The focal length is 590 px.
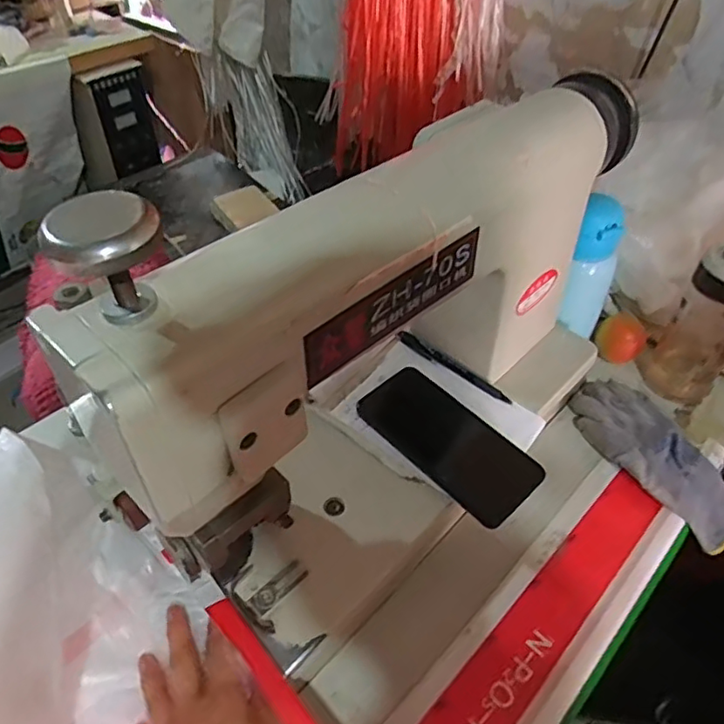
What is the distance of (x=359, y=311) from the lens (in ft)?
1.192

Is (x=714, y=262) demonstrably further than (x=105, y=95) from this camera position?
No

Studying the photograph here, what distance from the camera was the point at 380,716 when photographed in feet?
1.420

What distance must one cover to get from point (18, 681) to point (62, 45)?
61.05 inches

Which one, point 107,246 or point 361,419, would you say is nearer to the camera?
point 107,246

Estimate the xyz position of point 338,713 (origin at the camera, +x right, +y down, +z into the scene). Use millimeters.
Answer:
(-17, 257, 435)

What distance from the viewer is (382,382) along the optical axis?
1.908 feet

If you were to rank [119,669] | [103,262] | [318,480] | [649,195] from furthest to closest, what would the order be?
[649,195]
[318,480]
[119,669]
[103,262]

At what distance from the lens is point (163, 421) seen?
0.290 meters

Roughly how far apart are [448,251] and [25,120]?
4.470 ft

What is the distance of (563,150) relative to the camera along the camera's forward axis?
529 millimetres

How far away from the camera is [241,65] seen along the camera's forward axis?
140.1cm

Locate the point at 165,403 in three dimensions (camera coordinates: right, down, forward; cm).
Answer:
(-9.4, 2.0, 28.4)

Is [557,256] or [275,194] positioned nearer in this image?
[557,256]

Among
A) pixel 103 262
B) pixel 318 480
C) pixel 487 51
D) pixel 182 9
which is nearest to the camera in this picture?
pixel 103 262

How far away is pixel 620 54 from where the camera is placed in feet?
2.983

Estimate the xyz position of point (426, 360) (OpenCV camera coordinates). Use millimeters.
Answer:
(65, -1, 599)

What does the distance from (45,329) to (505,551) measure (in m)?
0.405

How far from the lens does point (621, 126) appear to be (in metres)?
0.532

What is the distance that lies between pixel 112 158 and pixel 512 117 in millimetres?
1317

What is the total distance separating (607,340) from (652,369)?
57mm

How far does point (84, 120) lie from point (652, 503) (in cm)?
151.9

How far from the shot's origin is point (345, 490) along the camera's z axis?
507 millimetres
